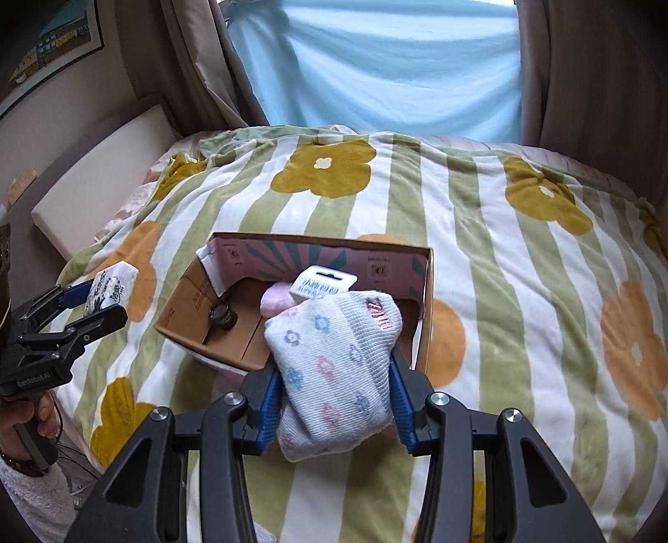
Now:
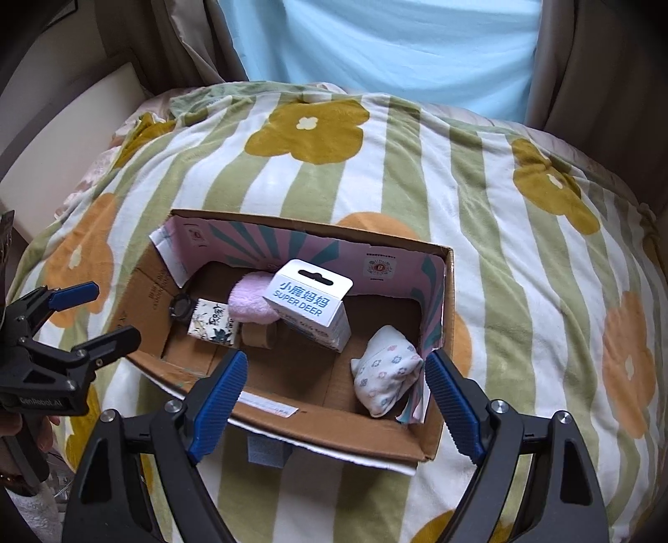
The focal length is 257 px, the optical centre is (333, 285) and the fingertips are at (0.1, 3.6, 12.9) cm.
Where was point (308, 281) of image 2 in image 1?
[323, 278]
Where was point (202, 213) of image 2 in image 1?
[239, 234]
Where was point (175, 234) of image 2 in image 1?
[216, 252]
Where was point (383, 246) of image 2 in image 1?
[379, 251]
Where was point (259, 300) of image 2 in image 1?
[286, 298]
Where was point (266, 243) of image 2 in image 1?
[291, 257]
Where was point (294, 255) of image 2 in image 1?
[313, 263]
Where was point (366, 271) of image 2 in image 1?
[370, 274]
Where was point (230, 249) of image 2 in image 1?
[262, 265]
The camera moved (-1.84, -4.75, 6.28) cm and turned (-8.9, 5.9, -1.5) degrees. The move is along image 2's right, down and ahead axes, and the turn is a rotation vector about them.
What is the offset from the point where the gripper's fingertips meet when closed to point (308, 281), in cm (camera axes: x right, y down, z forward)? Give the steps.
In image 1: (323, 278)
Lens distortion: small
Without the rotation = (323, 278) rotated by (8.9, -5.9, 1.5) degrees = (297, 237)
Shift in y = 237 − 281 = -44 px
Pixels from centre = 237 − 285 = -48 px
Depth = (focal length × move down − pixels from centre × move ahead) ÷ shift = (257 × (-4.75) − (-48) × 6.28) ÷ (-44) = (-1220.75 − (-301.44)) ÷ (-44) = -919.31 ÷ (-44) = 20.9 cm
Right of the camera = (x − centre x) × depth ÷ focal length = (308 − 333) × 20.9 ÷ 257 = -2.0 cm
Down from the camera = (y − centre y) × depth ÷ focal length = (281 − 285) × 20.9 ÷ 257 = -0.3 cm
Offset = (right, down, depth) − fingertips = (-2.0, -0.3, 20.9) − (0.1, 3.6, 12.9) = (-2.1, -3.9, 8.0) cm
If I closed now, would that point be between the fingertips? no
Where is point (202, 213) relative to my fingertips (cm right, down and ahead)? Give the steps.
In image 1: (239, 234)
Lens distortion: too large to triangulate
Depth ≈ 25.3 cm
Right of the camera ≈ -14.7 cm
Down from the camera ≈ -8.1 cm
Offset = (right, down, depth) − fingertips = (-14.7, -8.1, 25.3) − (0.1, 3.6, 12.9) = (-14.8, -11.7, 12.4) cm
If I closed now, would that point be between the fingertips? no
